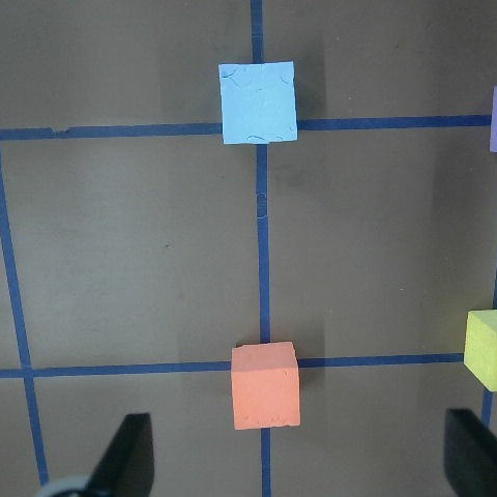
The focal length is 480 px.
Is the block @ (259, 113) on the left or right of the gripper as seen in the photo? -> left
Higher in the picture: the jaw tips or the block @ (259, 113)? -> the block @ (259, 113)
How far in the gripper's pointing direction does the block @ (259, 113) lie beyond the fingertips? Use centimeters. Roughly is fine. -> 24cm
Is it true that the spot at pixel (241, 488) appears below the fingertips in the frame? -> yes
